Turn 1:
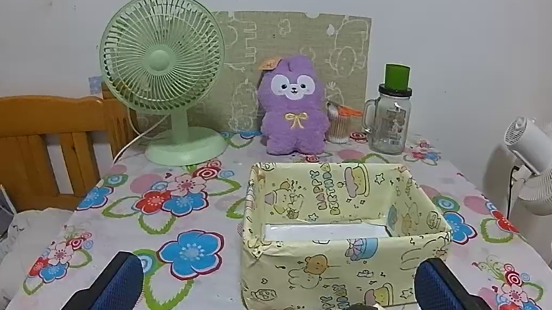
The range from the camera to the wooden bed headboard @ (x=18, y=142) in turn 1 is 0.72 meters.
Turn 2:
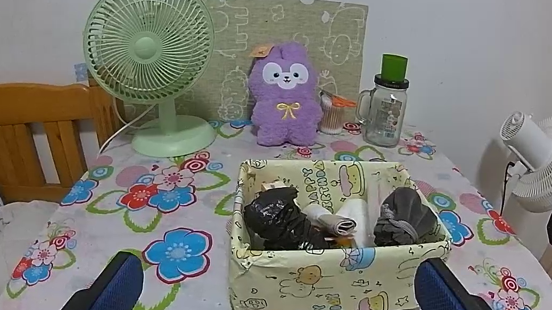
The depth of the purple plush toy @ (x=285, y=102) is 0.62 meters.
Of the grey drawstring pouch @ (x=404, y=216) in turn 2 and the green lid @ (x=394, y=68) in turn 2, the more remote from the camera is the green lid.
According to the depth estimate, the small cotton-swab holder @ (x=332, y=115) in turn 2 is 0.69 meters from the camera.
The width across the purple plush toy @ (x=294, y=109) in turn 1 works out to 0.14 meters.
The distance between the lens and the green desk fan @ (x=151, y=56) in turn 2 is 0.46 meters.
